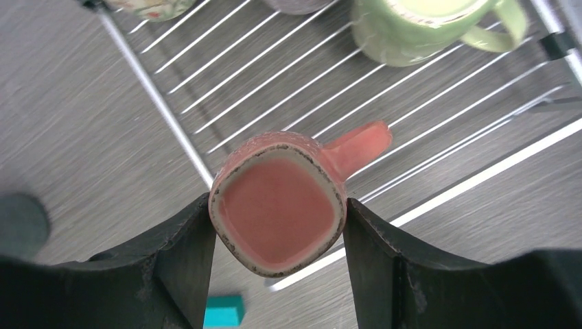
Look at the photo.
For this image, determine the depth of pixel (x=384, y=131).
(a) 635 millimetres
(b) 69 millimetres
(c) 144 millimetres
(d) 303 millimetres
(c) 144 millimetres
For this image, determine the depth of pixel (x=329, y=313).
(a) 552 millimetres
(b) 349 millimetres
(b) 349 millimetres
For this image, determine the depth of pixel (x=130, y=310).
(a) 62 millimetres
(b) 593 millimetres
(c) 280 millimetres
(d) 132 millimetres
(a) 62 millimetres
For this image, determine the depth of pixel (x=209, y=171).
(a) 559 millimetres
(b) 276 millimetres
(b) 276 millimetres
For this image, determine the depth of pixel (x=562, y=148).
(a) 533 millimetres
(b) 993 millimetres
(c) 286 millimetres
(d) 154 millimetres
(c) 286 millimetres
